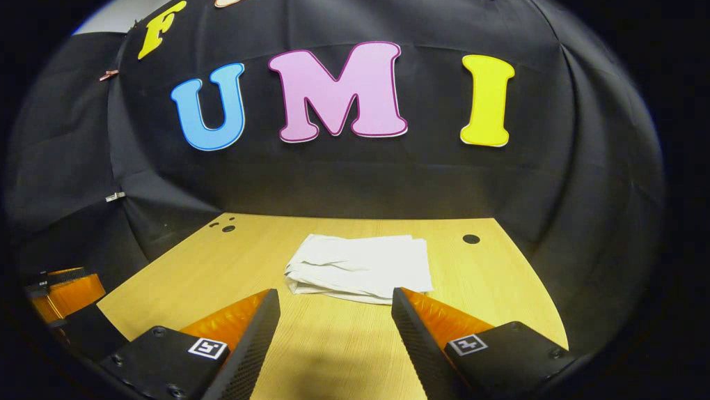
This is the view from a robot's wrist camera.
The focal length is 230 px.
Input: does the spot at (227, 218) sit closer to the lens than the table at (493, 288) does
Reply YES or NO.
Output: NO
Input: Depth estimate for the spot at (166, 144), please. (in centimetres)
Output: 63.9 cm
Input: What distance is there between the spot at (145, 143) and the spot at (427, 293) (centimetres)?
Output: 123.1 cm
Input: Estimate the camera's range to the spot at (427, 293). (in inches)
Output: 16.8 in
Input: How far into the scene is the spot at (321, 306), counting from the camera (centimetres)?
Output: 41.9 cm
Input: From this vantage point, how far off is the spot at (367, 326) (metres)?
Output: 0.361 m
